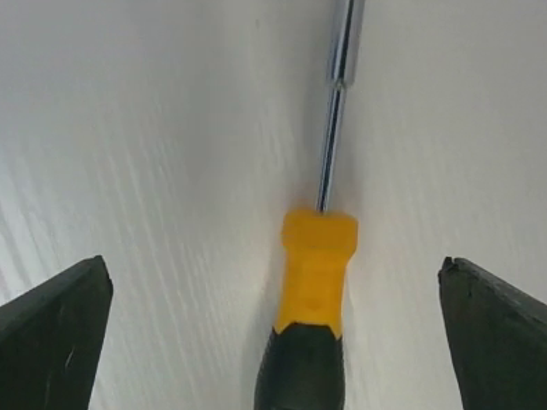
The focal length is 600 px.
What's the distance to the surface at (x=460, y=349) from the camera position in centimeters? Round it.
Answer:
13
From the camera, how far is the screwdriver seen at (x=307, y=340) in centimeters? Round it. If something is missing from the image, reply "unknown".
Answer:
20
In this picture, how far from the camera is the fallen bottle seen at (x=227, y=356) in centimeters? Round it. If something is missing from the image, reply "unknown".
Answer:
unknown
